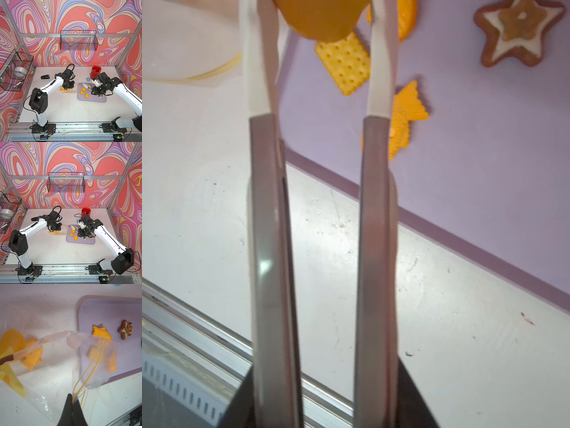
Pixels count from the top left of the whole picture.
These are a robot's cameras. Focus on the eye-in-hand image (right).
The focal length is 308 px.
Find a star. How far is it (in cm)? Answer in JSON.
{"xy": [519, 23], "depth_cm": 20.1}
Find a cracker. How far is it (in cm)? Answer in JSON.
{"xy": [343, 62], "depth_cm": 24.7}
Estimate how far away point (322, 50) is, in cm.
25.1
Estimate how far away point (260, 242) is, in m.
0.083
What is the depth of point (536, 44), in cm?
20.3
